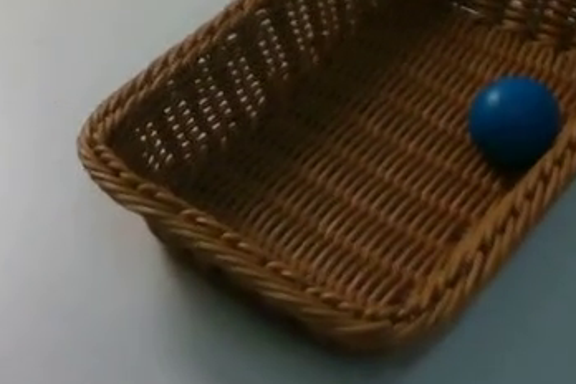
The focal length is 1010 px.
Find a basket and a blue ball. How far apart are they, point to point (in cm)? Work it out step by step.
Basket: pixel (292, 149), depth ≈ 52.9 cm
Blue ball: pixel (515, 116), depth ≈ 49.0 cm
Difference in the image plane ≈ 10.6 cm
Depth difference = 52.9 - 49.0 = 3.9 cm
Total distance = √(difference in the image plane² + depth difference²) = √(10.6² + 3.9²) = 11.3 cm
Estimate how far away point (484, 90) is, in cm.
50.5
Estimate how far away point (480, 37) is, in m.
0.588
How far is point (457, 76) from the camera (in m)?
0.566
